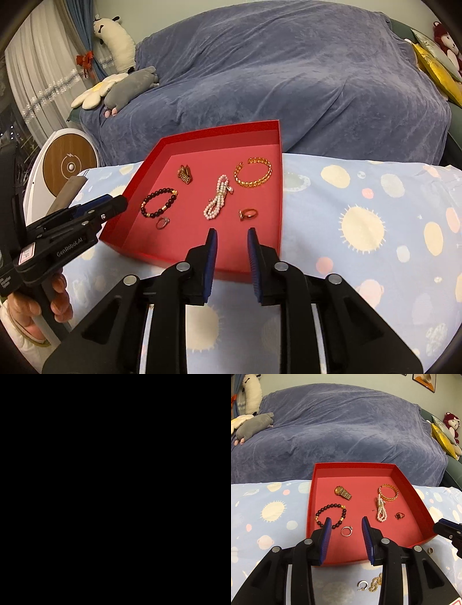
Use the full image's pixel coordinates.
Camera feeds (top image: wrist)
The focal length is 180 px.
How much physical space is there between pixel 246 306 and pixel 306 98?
0.65m

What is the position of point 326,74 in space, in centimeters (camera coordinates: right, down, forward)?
(39.8, -47.3, 55.3)

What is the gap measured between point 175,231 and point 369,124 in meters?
0.73

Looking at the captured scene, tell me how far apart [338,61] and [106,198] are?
1032 mm

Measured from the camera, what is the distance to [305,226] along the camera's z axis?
0.20 m

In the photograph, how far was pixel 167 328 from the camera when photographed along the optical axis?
43 mm

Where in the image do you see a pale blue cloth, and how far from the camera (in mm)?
(375, 230), 162 mm

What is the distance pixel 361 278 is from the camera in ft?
0.44

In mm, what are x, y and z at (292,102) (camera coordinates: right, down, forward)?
(224, -312, 575)

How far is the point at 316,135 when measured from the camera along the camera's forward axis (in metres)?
0.61

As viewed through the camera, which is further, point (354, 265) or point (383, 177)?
point (383, 177)

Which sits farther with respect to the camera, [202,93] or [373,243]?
[202,93]

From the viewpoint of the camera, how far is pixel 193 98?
27.14 inches

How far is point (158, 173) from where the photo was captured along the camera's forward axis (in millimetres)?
335

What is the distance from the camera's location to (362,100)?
0.47 metres

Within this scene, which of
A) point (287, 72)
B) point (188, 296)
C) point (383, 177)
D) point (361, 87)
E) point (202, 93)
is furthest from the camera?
point (202, 93)

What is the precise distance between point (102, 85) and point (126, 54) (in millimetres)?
541

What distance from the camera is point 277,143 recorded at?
304 millimetres
